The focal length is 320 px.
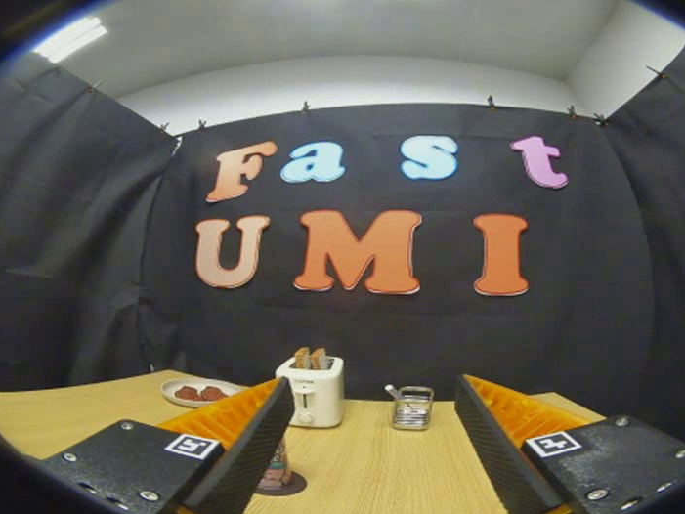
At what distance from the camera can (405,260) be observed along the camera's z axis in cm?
89.2

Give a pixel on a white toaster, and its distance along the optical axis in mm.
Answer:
[311, 392], 554 mm

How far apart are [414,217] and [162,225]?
93.1cm

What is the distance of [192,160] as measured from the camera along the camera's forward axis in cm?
119.7

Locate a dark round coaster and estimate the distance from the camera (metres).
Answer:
(289, 488), 0.326 metres

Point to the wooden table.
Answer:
[376,492]

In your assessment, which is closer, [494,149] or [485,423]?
[485,423]

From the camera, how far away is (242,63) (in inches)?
65.89

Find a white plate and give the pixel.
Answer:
(199, 392)

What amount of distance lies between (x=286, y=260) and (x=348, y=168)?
389 millimetres

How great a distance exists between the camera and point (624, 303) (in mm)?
698

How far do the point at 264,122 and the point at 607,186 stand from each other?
1304mm

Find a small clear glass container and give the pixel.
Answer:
[411,407]

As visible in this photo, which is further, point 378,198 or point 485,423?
point 378,198

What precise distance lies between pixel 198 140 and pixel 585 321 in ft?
5.41

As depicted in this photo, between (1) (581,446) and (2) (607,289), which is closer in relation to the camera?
(1) (581,446)

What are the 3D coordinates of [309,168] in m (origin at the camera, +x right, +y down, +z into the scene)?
(-0.115, -0.341, 1.036)

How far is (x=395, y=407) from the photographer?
0.59 m

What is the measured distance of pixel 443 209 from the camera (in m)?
0.90

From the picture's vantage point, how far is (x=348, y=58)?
5.021 ft

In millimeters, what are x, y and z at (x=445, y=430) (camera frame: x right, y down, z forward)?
(209, 417, 553)

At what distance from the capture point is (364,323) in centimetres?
88.4
